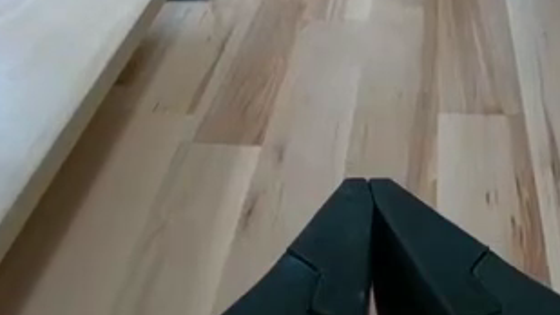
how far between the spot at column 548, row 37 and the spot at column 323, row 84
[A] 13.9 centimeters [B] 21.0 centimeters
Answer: [A]
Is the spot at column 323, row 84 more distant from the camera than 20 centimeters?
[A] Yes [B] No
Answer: [A]
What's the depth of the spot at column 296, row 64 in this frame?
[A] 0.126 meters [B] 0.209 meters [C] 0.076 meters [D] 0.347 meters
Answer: [D]
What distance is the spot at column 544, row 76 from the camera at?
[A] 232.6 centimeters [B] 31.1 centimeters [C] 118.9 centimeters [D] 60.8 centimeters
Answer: [B]
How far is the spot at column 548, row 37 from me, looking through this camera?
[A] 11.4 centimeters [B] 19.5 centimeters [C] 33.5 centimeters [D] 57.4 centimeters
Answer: [C]
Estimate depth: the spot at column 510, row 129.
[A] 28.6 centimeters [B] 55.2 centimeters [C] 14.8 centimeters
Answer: [A]
